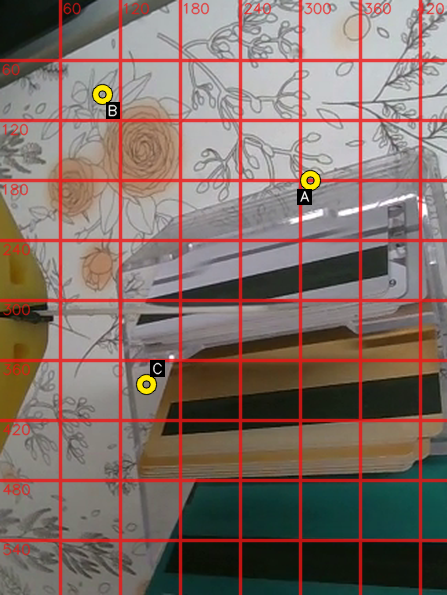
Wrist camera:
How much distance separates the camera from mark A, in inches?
7.6
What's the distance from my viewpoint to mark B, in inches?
9.2
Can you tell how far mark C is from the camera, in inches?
9.2
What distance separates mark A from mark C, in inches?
4.4
